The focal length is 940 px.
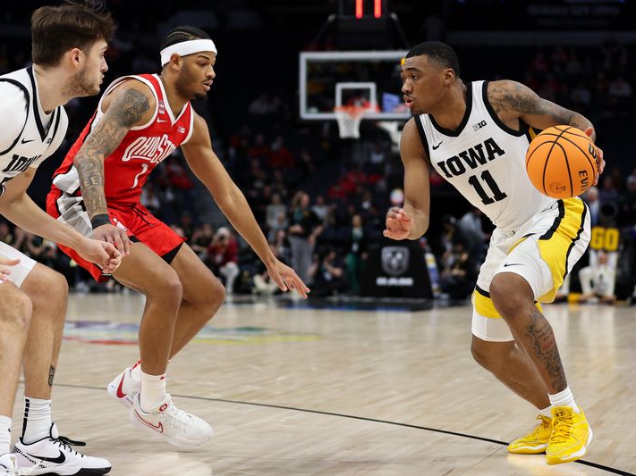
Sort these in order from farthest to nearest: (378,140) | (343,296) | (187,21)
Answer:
(187,21) → (378,140) → (343,296)

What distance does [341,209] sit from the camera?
2146 cm

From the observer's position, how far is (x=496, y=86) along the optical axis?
16.6 feet

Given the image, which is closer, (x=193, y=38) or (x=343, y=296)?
(x=193, y=38)

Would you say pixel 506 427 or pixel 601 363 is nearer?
pixel 506 427

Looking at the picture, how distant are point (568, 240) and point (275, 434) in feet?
6.22

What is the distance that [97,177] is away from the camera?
4298 millimetres

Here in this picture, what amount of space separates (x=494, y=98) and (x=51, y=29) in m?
2.32

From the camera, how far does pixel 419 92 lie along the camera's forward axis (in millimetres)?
4980

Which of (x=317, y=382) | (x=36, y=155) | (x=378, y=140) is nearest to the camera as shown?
(x=36, y=155)

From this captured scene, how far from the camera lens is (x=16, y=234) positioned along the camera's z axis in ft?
63.6

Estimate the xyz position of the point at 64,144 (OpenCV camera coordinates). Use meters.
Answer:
(-6.70, -2.49, 24.95)

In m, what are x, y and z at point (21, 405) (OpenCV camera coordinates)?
(-1.86, 1.05, 5.91)

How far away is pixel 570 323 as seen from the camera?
11935mm

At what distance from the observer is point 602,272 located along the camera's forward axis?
605 inches

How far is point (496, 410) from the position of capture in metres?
5.94

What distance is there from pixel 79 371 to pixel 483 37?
74.3ft

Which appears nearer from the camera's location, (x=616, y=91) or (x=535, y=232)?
(x=535, y=232)

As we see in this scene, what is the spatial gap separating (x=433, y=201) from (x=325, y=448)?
14.5 m

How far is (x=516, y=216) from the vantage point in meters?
5.03

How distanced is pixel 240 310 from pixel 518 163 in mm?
9758

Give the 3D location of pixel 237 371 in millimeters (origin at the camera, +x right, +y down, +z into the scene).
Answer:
(-662, 1103, 7722)

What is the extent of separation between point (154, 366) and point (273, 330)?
6441 millimetres
